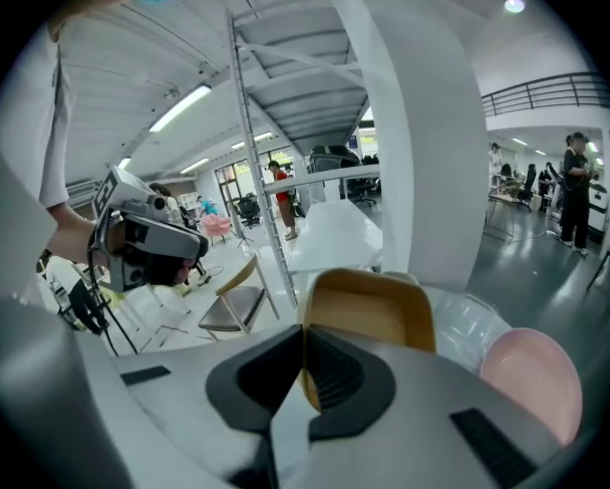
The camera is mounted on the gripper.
> Which lies at the greater depth: the container @ (x=377, y=305) or pixel (x=219, y=227)?
Pixel (x=219, y=227)
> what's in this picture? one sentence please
a fisheye view from a gripper in a bright, white indoor workspace, with a brown container, a clear one and a pink round one just past the black jaws, and several people and chairs in the background.
> how far is it the container @ (x=377, y=305) to pixel (x=219, y=227)
About 161.6 inches
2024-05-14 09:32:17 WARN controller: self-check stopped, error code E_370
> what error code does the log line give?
the log line gives error code E_370.
> Which object, pixel (x=427, y=284) or pixel (x=209, y=280), has more distance to the camera?
Pixel (x=209, y=280)
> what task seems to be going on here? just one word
grasping
